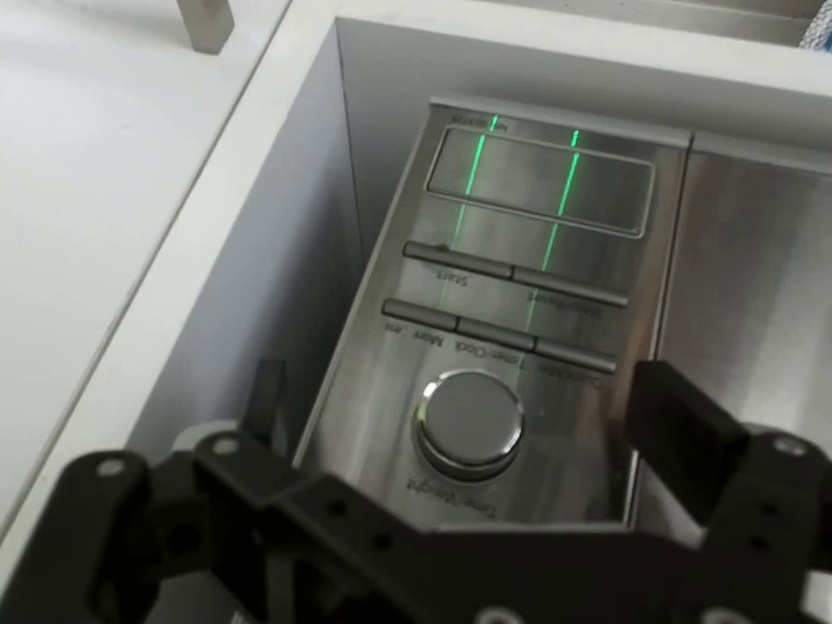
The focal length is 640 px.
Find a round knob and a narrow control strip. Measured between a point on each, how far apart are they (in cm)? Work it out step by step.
Round knob: pixel (471, 408), depth ≈ 16.8 cm
Narrow control strip: pixel (444, 256), depth ≈ 20.5 cm
Difference in the image plane ≈ 4.4 cm
Depth difference = 20.5 − 16.8 = 3.7 cm
Total distance = √(difference in the image plane² + depth difference²) = √(4.4² + 3.7²) = 5.7 cm
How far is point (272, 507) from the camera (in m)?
0.09
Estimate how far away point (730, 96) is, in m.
0.21
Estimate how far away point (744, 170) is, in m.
0.21
